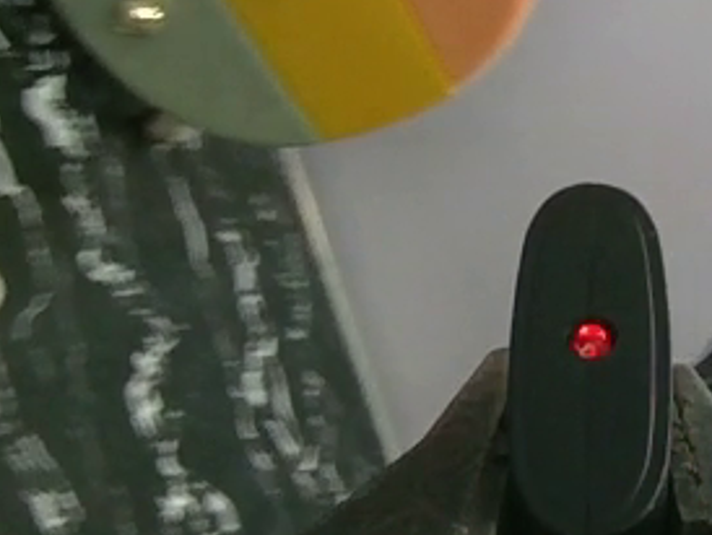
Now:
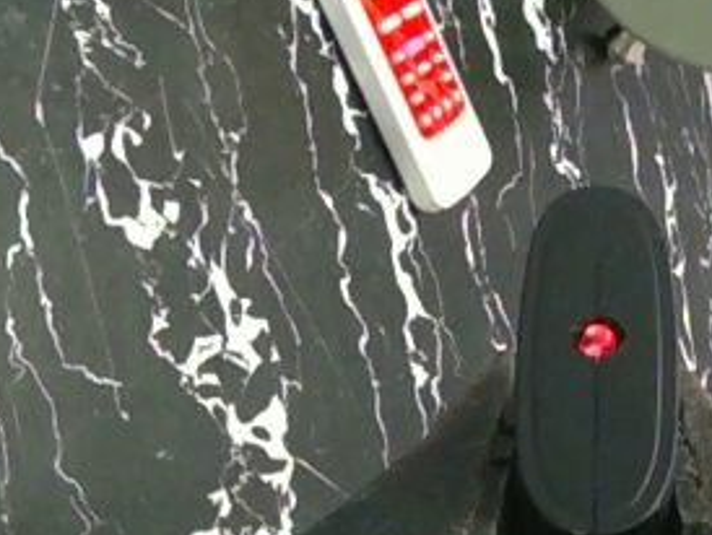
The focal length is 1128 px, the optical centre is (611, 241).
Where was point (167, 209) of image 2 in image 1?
out of view
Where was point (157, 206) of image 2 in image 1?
out of view
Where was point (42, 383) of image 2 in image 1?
out of view
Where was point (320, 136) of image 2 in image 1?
out of view
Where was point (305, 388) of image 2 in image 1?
out of view
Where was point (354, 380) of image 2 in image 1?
out of view
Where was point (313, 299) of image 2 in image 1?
out of view
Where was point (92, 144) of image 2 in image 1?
out of view
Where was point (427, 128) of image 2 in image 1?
out of view
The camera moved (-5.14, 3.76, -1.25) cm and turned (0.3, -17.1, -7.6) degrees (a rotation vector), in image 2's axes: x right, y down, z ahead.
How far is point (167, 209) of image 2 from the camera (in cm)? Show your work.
In image 1: out of view, so can't triangulate
Depth by eye: about 36.9 cm
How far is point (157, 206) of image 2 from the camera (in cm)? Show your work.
In image 1: out of view, so can't triangulate
Depth by eye: about 36.5 cm
